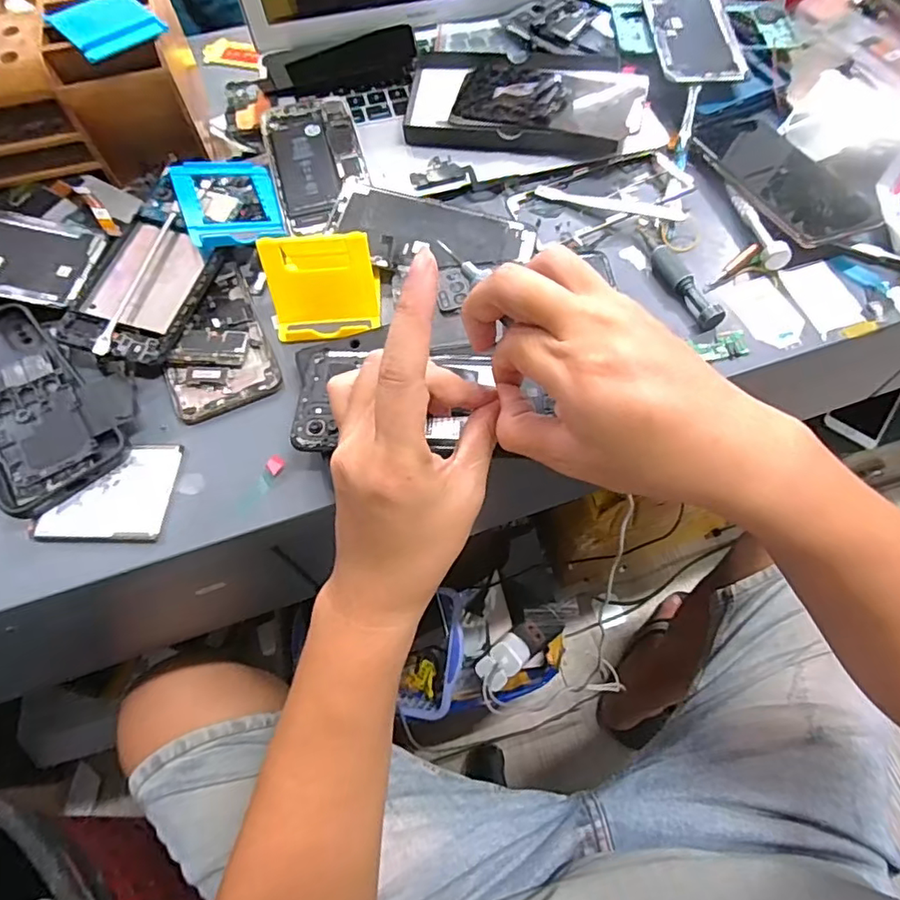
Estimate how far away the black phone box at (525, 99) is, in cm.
47.8
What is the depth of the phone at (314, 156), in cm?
45.2
